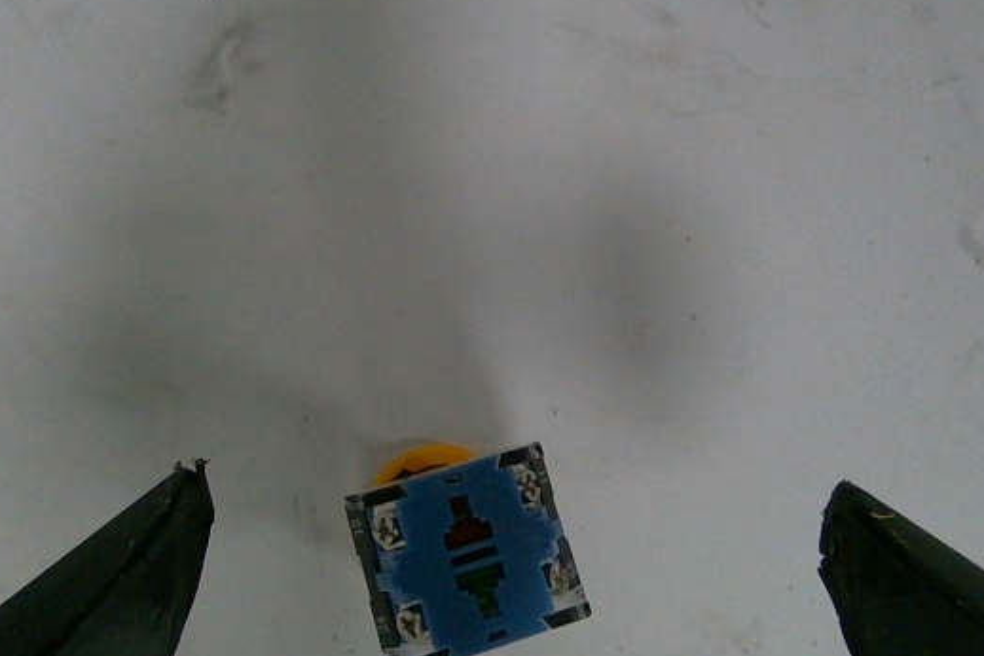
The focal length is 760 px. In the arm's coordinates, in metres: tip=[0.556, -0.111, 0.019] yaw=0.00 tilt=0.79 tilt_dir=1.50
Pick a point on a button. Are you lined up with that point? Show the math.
Button: pixel (469, 556)
Where the gripper would land, going straight down: (481, 481)
Offset right in the image ≈ -0.001 m
Offset up in the image ≈ -0.012 m
Image right, in the arm's axes = (cos(yaw), sin(yaw)) = (cos(0.00), sin(0.00)) = (1.000, 0.000)
Image up, in the arm's axes = (-sin(yaw), cos(yaw)) = (0.000, 1.000)
Move = offset right × image right + offset up × image up = -0.001 × (1.000, 0.000) + (-0.012) × (0.000, 1.000) = (-0.001, -0.012) m
New position = tip + move = (0.556, -0.111) + (-0.001, -0.012) = (0.555, -0.123) m
Distance to move = √((-0.001)² + (-0.012)²) = 0.012 m
Lined up (within 0.02 m)? 0.012 < 0.02, so yes
